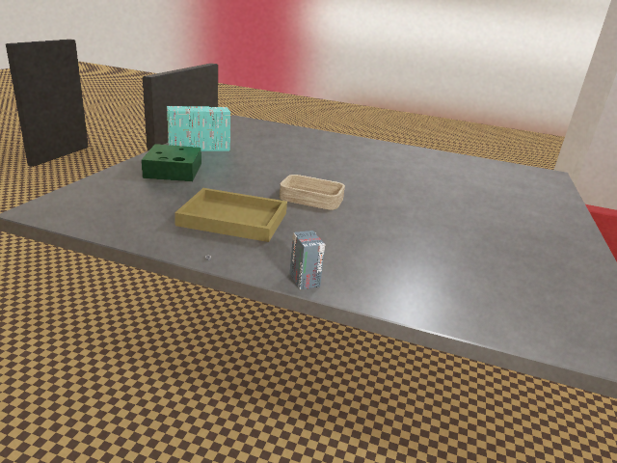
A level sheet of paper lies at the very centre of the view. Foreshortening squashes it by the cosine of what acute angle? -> about 63 deg
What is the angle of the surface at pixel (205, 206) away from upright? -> about 89 deg
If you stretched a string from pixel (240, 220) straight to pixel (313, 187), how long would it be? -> about 26 centimeters
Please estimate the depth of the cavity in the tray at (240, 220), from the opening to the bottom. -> about 2 centimeters
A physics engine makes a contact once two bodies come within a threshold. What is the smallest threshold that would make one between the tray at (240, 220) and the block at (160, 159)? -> about 11 centimeters
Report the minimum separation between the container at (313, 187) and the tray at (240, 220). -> about 6 centimeters
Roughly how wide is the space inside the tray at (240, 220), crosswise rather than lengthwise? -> about 12 centimeters
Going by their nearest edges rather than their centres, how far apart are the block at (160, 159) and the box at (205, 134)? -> about 8 centimeters
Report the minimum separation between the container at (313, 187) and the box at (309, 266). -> about 27 centimeters
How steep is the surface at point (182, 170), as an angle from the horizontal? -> about 90 deg
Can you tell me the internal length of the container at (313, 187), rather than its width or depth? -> about 13 centimeters
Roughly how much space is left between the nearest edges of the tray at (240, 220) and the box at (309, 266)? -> about 11 centimeters
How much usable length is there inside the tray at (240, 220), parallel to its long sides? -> about 17 centimeters
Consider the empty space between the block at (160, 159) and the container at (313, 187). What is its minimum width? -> about 21 centimeters
